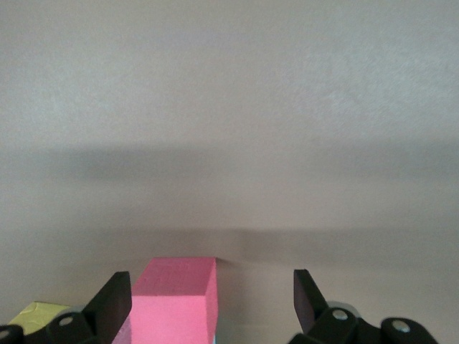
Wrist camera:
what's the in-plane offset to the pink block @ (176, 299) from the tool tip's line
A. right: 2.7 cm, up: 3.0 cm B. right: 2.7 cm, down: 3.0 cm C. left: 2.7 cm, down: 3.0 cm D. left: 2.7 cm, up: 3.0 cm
C.
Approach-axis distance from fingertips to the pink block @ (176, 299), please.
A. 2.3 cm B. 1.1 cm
A.
